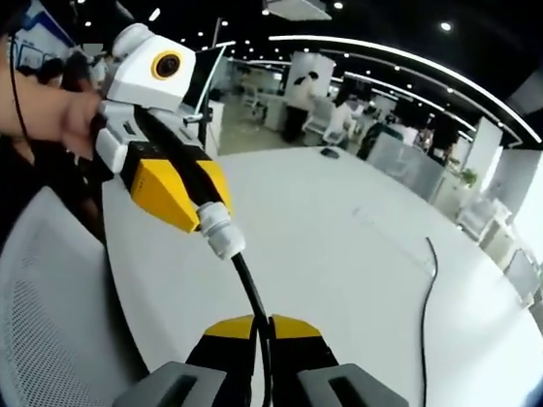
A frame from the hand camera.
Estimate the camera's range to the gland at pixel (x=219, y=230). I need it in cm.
11.0 cm
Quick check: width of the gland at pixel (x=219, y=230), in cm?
1.7 cm
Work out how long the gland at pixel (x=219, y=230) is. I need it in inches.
1.3 in
